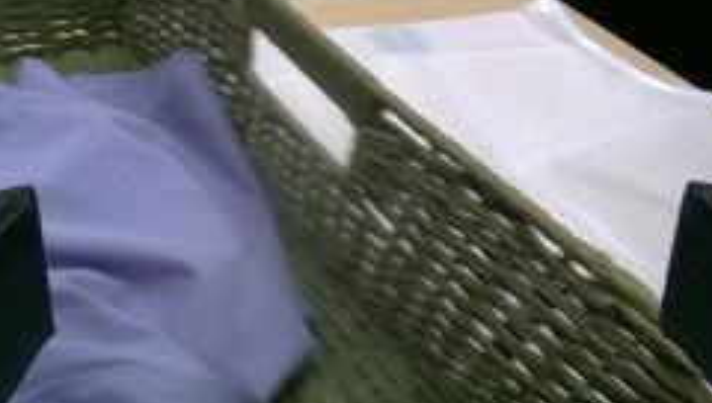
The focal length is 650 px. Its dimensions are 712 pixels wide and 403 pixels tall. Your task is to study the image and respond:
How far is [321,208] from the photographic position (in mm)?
299

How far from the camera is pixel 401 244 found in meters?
0.268

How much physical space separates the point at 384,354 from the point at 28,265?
21.7 centimetres

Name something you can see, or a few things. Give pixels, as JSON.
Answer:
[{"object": "lilac garment", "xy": [105, 238]}]

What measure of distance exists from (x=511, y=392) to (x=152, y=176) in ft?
0.562

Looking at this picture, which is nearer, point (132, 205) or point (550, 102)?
point (132, 205)

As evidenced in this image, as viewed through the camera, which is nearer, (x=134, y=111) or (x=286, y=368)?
(x=286, y=368)

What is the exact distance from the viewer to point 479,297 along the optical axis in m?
0.246

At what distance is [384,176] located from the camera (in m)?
0.260

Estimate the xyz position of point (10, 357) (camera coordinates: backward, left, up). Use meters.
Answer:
(-0.082, 0.046, -0.021)

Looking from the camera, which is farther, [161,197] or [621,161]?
[621,161]

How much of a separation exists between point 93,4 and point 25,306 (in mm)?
342

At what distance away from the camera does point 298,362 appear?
10.49 inches

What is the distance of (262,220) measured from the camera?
31.4cm

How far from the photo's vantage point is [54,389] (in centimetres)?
20.3

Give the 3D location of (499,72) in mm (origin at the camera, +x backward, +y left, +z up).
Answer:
(-522, -113, 103)

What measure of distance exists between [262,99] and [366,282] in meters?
0.101

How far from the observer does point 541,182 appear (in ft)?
1.399
